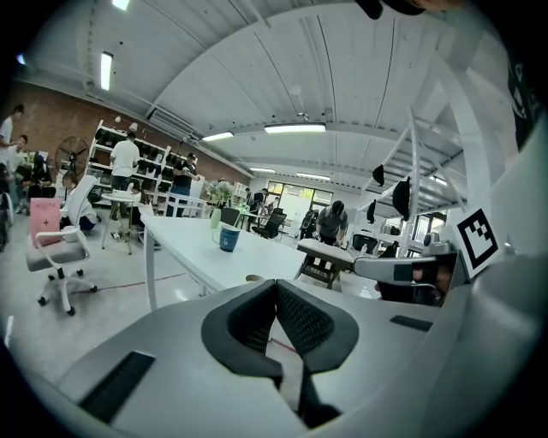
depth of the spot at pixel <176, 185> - 3.10 metres
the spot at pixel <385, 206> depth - 1.81 metres
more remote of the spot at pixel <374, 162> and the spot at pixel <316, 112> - the spot at pixel <374, 162>
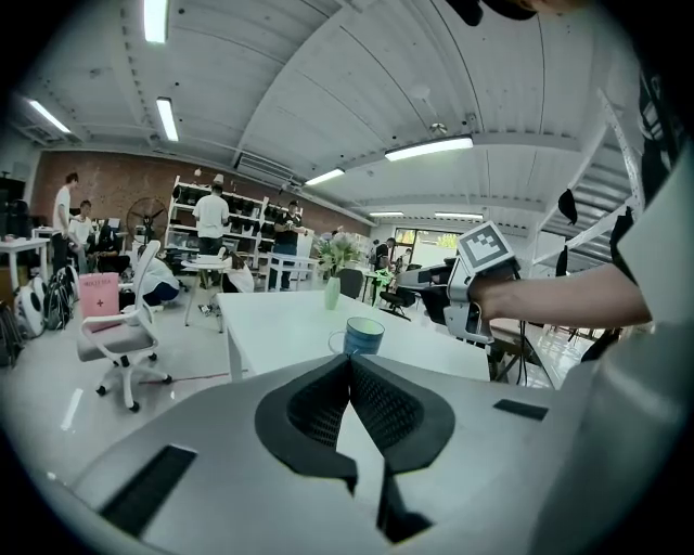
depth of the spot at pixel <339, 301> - 0.90 metres
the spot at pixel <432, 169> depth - 3.15 metres
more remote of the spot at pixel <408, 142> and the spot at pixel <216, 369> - the spot at pixel <408, 142>
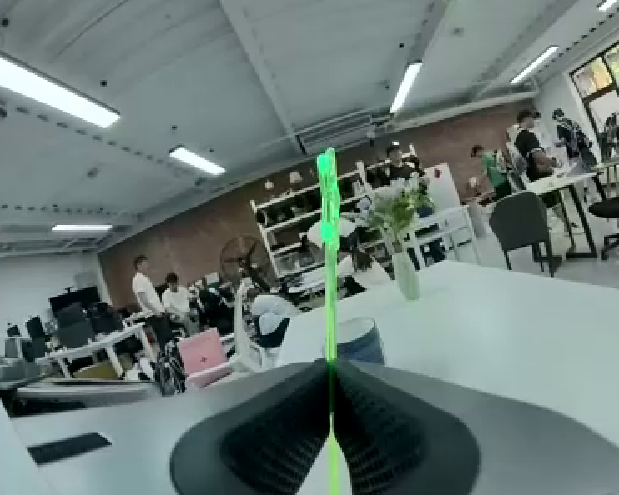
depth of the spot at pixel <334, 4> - 2.01 metres
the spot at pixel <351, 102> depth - 4.42 metres
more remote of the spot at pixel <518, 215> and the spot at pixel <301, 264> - the spot at pixel <301, 264>
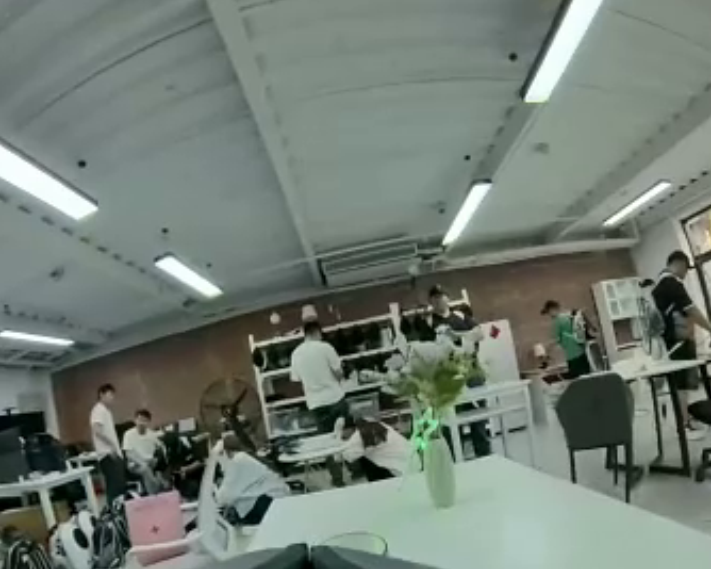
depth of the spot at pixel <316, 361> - 3.69 metres
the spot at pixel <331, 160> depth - 3.43 metres
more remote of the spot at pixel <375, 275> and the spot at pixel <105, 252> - the spot at pixel <375, 275>
